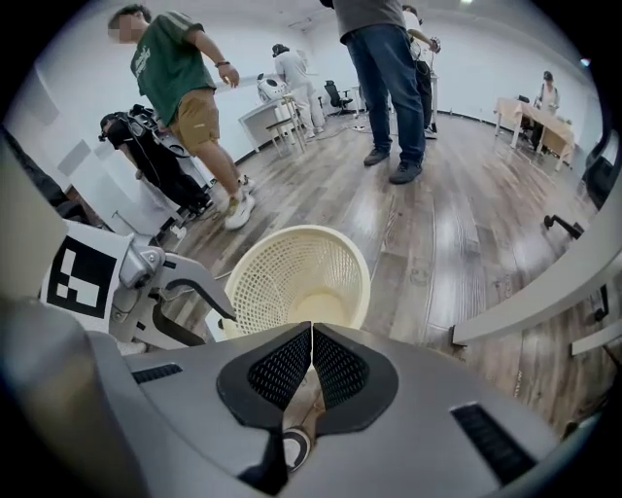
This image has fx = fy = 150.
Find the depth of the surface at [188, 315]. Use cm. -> Depth: 56.3 cm.
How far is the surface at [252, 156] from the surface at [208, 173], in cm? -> approx 89.1 cm
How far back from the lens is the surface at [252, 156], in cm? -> Roughly 235.0 cm.
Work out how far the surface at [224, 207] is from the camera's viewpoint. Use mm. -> Approximately 1203 mm.
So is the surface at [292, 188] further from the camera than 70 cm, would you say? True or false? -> True
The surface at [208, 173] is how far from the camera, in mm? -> Around 1876 mm.
